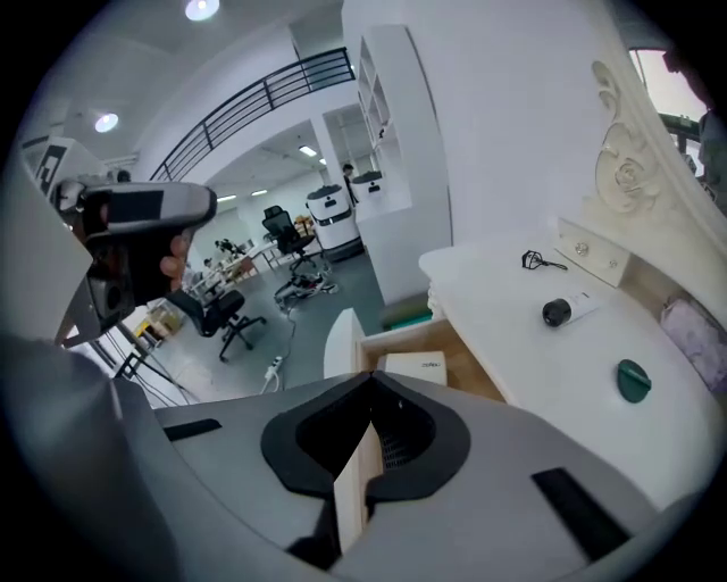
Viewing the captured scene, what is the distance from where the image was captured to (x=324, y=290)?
1.932 meters

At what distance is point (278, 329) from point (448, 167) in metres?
1.922

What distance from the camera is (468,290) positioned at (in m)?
0.266

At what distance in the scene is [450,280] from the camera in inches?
11.93

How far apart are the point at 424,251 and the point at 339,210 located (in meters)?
1.536

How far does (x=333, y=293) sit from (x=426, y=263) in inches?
61.82

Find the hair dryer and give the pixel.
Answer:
[394, 442]

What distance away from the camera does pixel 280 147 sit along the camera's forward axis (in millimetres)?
2658

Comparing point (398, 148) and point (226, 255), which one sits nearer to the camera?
point (398, 148)

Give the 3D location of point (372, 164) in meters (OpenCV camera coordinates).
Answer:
(0.065, -3.746, 4.478)

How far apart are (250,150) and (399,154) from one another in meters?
2.896

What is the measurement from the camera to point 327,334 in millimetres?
1370

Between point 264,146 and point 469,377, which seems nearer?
point 469,377

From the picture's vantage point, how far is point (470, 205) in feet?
2.440

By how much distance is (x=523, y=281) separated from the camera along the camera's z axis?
0.764 feet

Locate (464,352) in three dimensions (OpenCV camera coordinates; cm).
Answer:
(19.1, 12.9, 31.2)

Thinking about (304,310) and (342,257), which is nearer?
(304,310)

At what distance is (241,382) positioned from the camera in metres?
1.142
